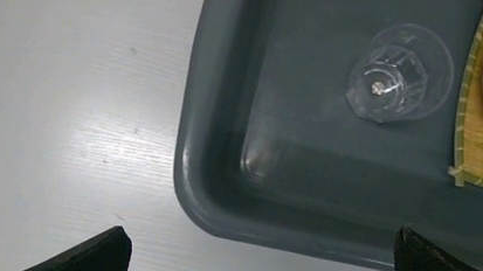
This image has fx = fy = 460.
What lateral offset separates the plastic bin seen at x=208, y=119 from the gripper's fingertips? A rough figure will do. Left: 4cm.
Tool tip moves 20cm along its heading. Still short of the plastic bin afterwards? Return a boolean. False
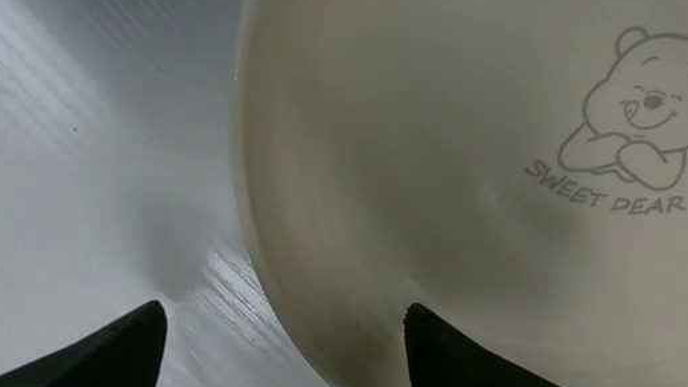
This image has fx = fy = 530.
What lateral offset separates the cream-white plate seen at x=466, y=171 from the gripper's fingertips? A rough figure will do. Right: 5cm.
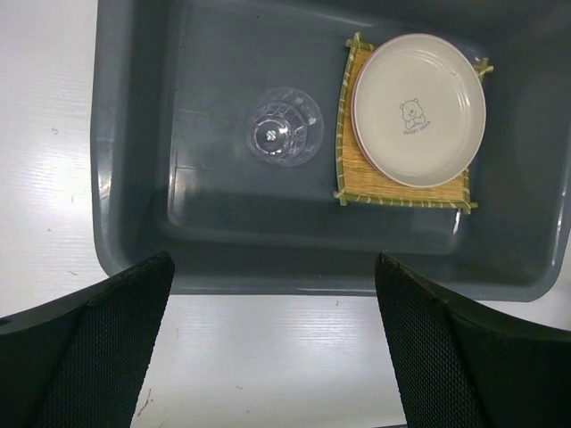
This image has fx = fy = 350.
What lateral offset separates the plastic bin seen at x=134, y=179 from the gripper's fingertips? A rough figure will do. Left: 14cm.
